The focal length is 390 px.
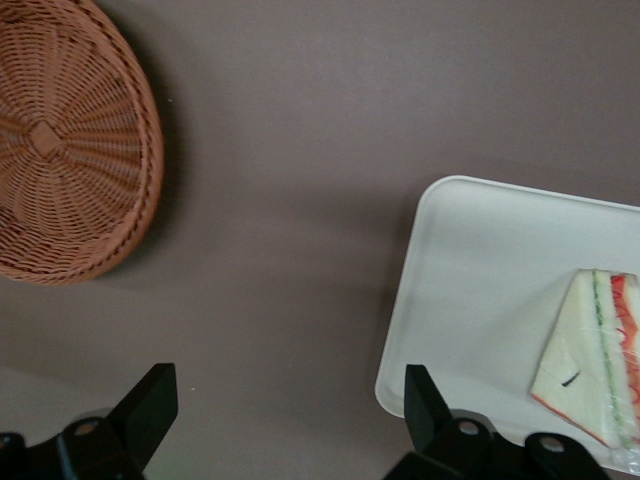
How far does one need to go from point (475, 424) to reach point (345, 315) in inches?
12.29

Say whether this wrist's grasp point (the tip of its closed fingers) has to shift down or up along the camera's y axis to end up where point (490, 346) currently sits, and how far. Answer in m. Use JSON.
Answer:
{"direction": "down", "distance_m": 0.051}

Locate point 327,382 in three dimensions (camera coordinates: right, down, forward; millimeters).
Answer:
(5, 156, 441)

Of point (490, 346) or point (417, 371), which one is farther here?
point (490, 346)

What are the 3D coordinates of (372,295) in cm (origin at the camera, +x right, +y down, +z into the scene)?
(5.1, 5.2, 40.2)

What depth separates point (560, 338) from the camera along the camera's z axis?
366 millimetres

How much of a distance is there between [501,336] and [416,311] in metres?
0.09

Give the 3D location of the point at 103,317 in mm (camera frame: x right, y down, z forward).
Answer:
(-266, 88, 468)

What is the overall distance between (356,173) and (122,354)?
0.36 meters

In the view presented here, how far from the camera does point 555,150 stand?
0.34 meters

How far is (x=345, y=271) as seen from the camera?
0.40 meters

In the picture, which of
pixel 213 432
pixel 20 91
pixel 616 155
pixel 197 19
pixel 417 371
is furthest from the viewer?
pixel 213 432

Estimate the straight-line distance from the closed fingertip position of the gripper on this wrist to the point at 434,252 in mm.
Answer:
249

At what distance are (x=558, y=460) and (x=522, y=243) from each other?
30.5 centimetres

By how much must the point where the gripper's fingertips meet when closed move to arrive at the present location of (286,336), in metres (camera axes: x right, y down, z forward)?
(-0.028, 0.049, 0.269)

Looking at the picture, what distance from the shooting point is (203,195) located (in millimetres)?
401

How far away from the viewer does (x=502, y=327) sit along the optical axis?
38.6 cm

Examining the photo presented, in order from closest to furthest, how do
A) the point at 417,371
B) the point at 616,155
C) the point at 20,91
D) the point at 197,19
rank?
the point at 417,371 → the point at 616,155 → the point at 197,19 → the point at 20,91

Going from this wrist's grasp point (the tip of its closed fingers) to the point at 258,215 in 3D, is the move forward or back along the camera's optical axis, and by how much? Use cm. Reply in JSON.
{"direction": "forward", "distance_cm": 23.4}

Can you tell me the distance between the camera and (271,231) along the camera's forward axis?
0.40 metres

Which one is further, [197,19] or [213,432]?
[213,432]

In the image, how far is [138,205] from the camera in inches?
13.90

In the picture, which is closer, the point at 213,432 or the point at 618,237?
the point at 618,237

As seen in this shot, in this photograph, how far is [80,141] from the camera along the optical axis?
38.9 centimetres

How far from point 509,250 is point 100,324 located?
0.47 meters

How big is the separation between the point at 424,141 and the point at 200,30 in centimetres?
23.0

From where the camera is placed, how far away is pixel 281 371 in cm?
44.7
